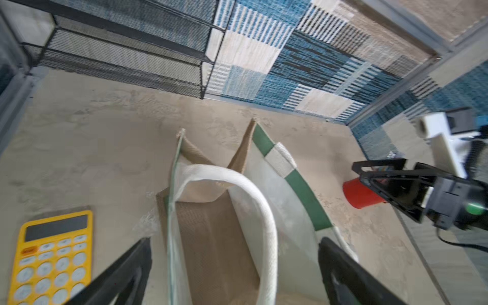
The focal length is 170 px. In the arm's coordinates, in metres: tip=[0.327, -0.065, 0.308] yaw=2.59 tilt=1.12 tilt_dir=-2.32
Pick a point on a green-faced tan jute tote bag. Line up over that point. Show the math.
Green-faced tan jute tote bag: at (211, 237)
Going straight down, the gripper lands at: (178, 266)
Offset right in the picture ≈ 0.059 m
Offset up in the picture ≈ 0.049 m
Picture right, in the arm's axes = (cos(yaw), sin(yaw)) = (cos(2.59), sin(2.59)) = (-0.852, 0.524)
Picture up, in the arm's axes = (-sin(yaw), cos(yaw)) = (-0.524, -0.852)
Move = offset right × picture right + offset up × picture up = 0.059 × (-0.852, 0.524) + 0.049 × (-0.524, -0.852) = (-0.076, -0.011) m
Target = tip + move = (0.327, -0.065) + (-0.076, -0.011) = (0.251, -0.076) m
Length of the move = √((-0.076)² + (-0.011)²) = 0.077 m
Lined up before moving (within 0.02 m)? 0.077 ≥ 0.02, so no
